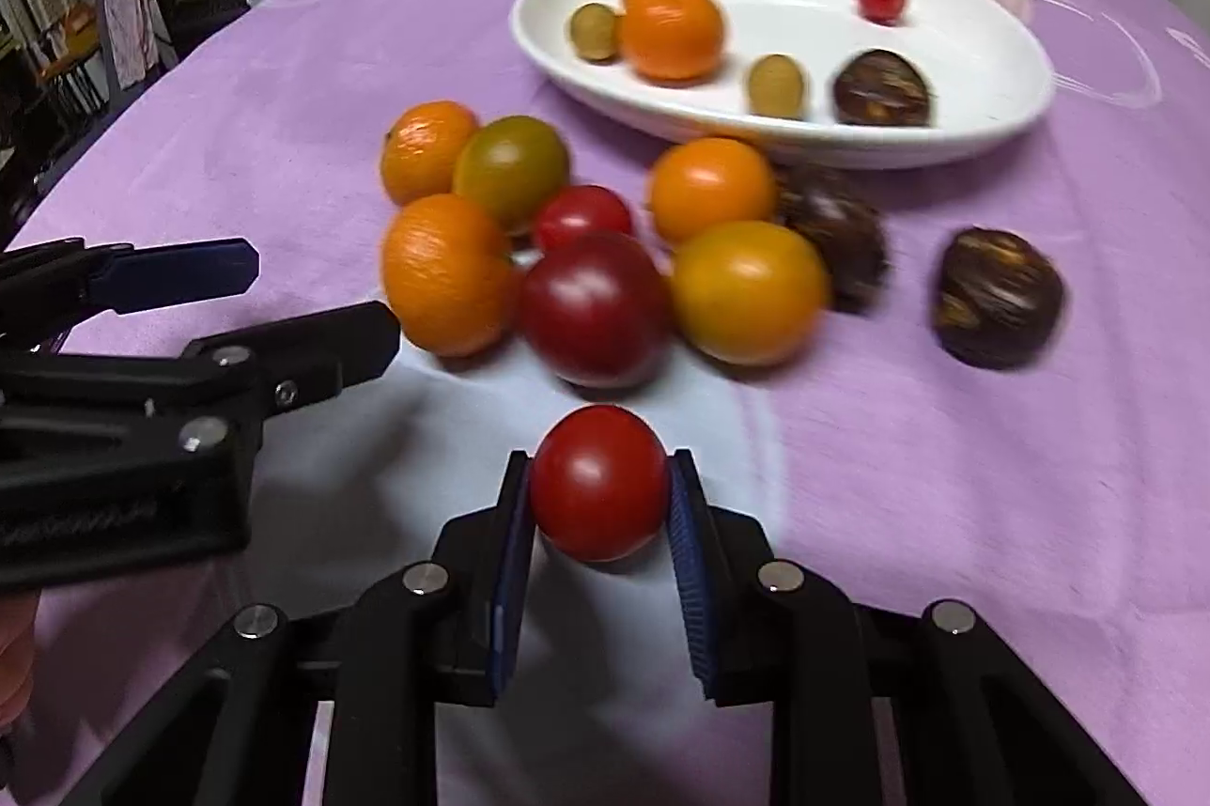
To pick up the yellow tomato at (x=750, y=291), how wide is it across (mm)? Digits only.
38
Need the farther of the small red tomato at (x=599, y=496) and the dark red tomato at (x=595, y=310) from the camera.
dark red tomato
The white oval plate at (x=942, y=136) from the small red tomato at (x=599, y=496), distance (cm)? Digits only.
14.4
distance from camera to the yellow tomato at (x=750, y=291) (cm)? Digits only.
13.0
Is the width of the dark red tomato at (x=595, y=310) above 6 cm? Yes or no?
No
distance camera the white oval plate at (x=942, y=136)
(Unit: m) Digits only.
0.148
